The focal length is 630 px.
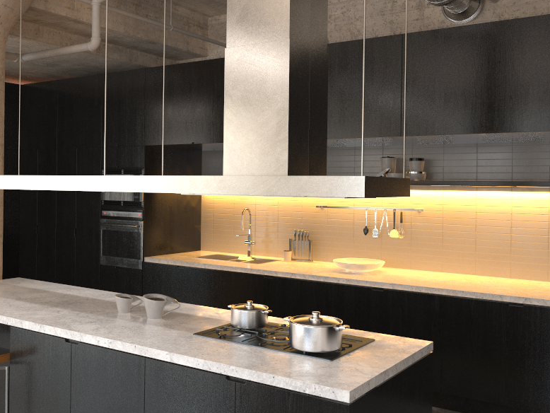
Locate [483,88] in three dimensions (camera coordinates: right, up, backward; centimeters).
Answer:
(159, 91, -487)

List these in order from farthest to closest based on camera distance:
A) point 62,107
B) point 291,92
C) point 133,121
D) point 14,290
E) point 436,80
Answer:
point 62,107, point 133,121, point 436,80, point 14,290, point 291,92

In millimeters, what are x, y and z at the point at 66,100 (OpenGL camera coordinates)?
(-2519, 1287, -7433)

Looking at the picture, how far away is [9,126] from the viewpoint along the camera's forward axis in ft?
25.5

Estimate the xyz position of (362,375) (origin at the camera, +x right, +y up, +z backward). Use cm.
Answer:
(37, -71, -268)

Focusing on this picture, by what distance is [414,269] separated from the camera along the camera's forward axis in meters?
6.24

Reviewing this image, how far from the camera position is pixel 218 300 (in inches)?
246

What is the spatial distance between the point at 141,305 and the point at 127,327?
0.66 m

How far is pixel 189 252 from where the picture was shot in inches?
294

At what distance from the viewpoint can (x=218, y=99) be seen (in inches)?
245

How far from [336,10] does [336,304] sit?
3124mm

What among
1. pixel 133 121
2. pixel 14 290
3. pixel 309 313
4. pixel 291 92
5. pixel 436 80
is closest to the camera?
pixel 291 92

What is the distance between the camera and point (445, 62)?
5019 millimetres

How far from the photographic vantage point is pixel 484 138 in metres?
5.40

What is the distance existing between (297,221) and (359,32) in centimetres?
211

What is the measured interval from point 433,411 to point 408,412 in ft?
7.15

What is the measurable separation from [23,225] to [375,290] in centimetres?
482

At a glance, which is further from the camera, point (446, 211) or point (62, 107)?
point (62, 107)

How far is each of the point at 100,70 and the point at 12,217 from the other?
2196 mm

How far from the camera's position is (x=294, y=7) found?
296 cm

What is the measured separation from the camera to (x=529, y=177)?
567 cm

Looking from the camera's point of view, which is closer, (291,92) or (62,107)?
(291,92)

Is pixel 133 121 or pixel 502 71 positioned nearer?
pixel 502 71
